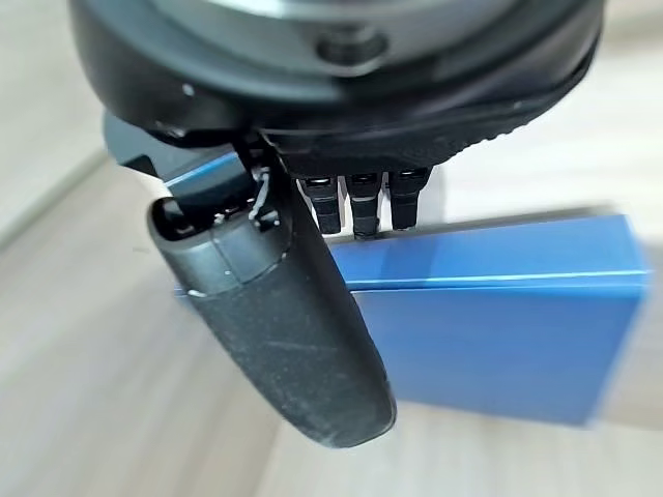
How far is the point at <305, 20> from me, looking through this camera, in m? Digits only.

0.040

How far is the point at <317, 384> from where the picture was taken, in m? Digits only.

0.072

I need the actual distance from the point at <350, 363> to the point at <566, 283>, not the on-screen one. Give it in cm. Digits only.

11.1

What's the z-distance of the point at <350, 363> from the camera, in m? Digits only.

0.073

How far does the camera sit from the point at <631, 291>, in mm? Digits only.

122

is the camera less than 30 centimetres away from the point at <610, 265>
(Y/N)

Y

